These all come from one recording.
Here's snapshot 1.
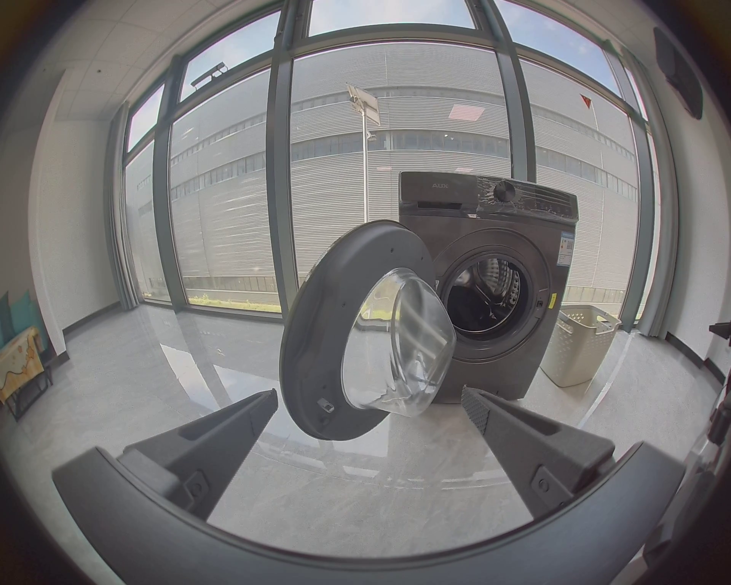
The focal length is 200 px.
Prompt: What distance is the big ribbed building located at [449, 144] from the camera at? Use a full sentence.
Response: The camera sees the big ribbed building located at [449, 144] at a depth of 35.9 in.

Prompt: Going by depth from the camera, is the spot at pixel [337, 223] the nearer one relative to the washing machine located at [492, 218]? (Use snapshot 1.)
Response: no

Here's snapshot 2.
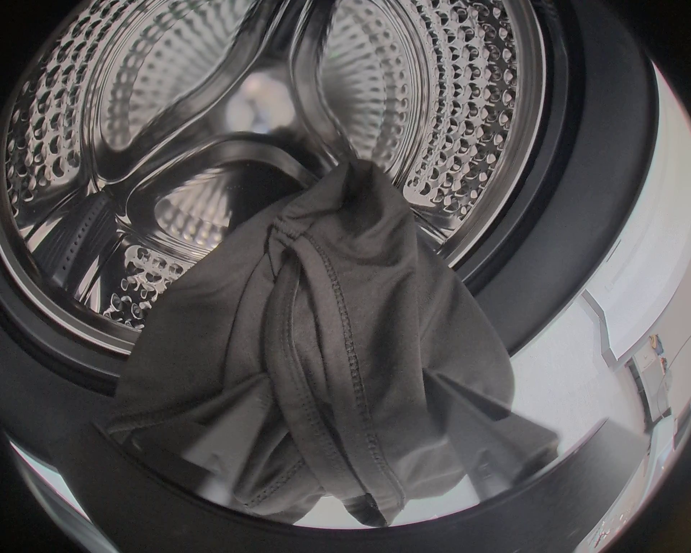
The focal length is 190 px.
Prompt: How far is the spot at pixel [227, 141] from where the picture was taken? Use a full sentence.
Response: The photo places the spot at pixel [227, 141] at a depth of 6.4 in.

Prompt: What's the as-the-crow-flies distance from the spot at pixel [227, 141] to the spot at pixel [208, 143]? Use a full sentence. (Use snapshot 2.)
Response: Going straight from the spot at pixel [227, 141] to the spot at pixel [208, 143] covers 0.9 in.

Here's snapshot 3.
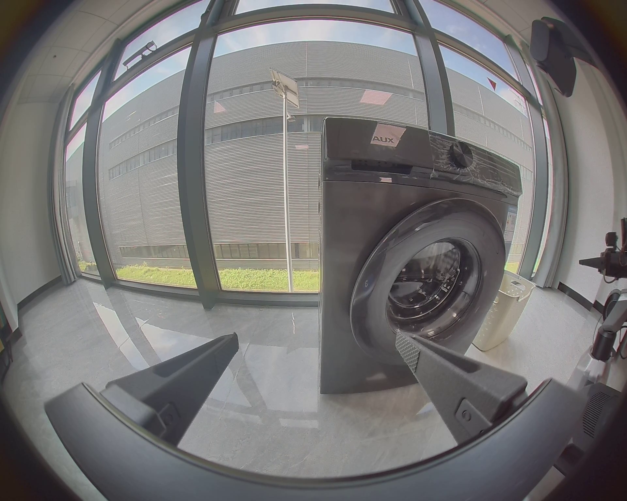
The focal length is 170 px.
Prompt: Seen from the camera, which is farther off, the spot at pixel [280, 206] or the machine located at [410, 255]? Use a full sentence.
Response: Of the spot at pixel [280, 206] and the machine located at [410, 255], the one with the larger depth is the spot at pixel [280, 206].

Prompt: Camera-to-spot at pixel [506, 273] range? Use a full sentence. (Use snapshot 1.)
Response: The scene depth at the spot at pixel [506, 273] is 21.5 in.

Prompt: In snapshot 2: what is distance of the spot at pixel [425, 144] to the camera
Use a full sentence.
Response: The spot at pixel [425, 144] is at a depth of 9.8 in.

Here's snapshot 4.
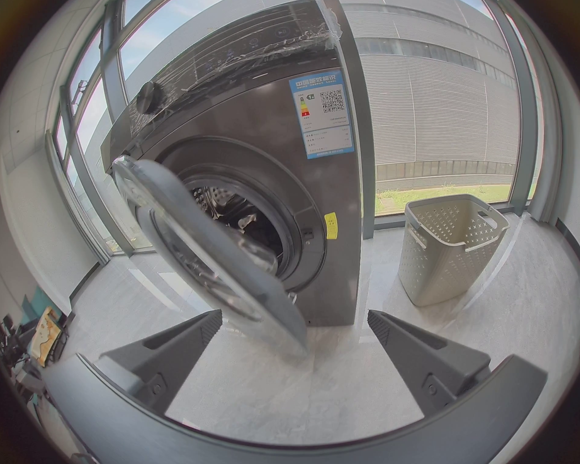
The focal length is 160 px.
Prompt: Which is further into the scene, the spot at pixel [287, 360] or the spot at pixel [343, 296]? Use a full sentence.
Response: In terms of distance to the camera, between the spot at pixel [287, 360] and the spot at pixel [343, 296] the larger belongs to the spot at pixel [287, 360].

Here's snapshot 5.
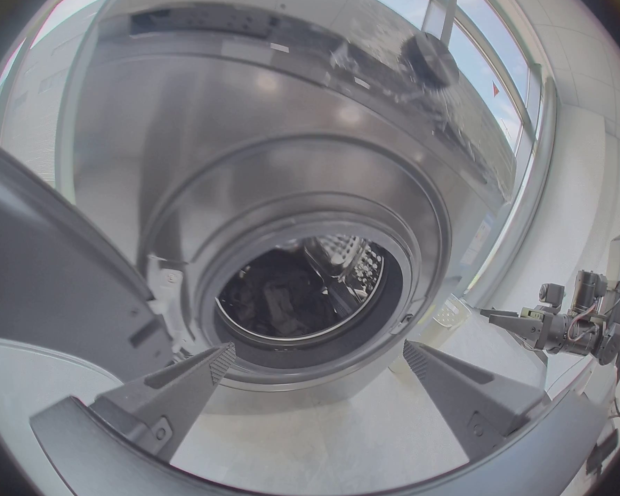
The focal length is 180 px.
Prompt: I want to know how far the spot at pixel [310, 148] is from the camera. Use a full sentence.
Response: The camera is separated from the spot at pixel [310, 148] by 5.0 in.

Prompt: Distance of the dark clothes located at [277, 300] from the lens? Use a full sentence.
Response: The estimated depth of the dark clothes located at [277, 300] from the camera is 15.9 in.

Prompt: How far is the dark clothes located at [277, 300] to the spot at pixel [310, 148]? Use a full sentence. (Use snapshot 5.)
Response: A straight line from the dark clothes located at [277, 300] to the spot at pixel [310, 148] would be 13.7 in long.

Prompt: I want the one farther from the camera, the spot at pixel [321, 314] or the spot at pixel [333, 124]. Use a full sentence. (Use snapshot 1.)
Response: Depth comparison of the spot at pixel [321, 314] and the spot at pixel [333, 124]: the farther is the spot at pixel [333, 124].

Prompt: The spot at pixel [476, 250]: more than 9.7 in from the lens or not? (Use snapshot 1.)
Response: yes

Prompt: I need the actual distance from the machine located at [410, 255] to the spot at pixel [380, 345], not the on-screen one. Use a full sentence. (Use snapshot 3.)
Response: The estimated distance from the spot at pixel [380, 345] to the machine located at [410, 255] is 9.5 in.

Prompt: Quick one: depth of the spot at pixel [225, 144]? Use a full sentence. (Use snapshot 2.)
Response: The spot at pixel [225, 144] has a depth from the camera of 6.5 in.

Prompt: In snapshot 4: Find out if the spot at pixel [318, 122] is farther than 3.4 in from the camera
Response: yes

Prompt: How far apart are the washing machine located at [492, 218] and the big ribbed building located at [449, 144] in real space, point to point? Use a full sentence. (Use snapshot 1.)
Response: A straight line from the washing machine located at [492, 218] to the big ribbed building located at [449, 144] would be 31.3 in long.

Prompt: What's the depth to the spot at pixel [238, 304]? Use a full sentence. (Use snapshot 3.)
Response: The spot at pixel [238, 304] has a depth from the camera of 41.9 in.

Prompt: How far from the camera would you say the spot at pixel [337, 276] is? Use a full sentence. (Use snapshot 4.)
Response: The spot at pixel [337, 276] lies at roughly 13.7 in from the camera.

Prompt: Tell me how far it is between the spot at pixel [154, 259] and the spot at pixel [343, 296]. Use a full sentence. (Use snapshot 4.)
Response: Between the spot at pixel [154, 259] and the spot at pixel [343, 296], the distance is 74.8 in.

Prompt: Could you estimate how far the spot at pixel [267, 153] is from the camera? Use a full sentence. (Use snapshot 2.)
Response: The distance between the lens and the spot at pixel [267, 153] is 7.4 in.

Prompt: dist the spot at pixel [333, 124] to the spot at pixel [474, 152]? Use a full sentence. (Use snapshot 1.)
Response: The straight-line distance between the spot at pixel [333, 124] and the spot at pixel [474, 152] is 33.4 in.

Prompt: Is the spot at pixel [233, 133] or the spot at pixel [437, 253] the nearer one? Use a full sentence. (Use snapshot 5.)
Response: In the comparison between the spot at pixel [233, 133] and the spot at pixel [437, 253], the closer to the camera is the spot at pixel [233, 133].

